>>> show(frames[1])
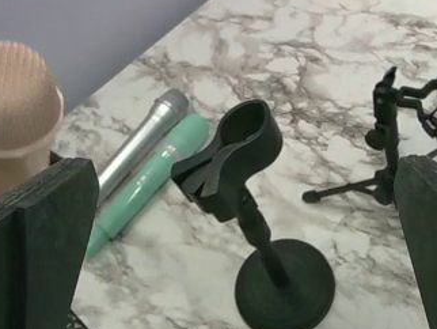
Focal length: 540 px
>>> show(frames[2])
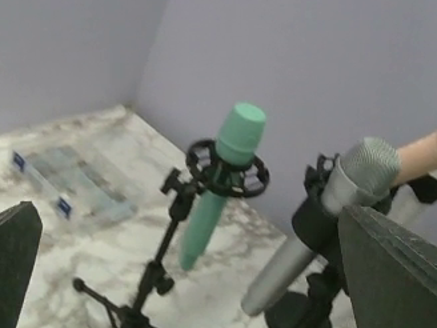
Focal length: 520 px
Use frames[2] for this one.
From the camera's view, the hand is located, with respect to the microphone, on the left.
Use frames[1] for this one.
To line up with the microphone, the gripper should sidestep left.
